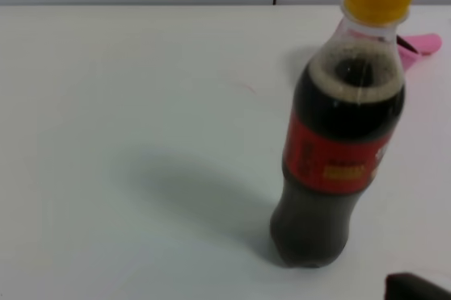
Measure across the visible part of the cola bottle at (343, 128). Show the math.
Real size: about 5.7 cm
Edges: (290, 118), (390, 137)
Size in the image = sqrt((390 - 290)^2 + (137 - 118)^2) = 102 px
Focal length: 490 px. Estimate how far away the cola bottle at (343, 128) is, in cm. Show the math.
Distance = focal length * real size / size in the image = 490 * 5.7 / 102 = 27.4 cm
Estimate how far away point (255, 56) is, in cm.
58.0
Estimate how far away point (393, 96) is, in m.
0.27
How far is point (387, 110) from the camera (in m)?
0.27
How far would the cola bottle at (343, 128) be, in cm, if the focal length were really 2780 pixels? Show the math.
Distance = focal length * real size / size in the image = 2780 * 5.7 / 102 = 155.4 cm
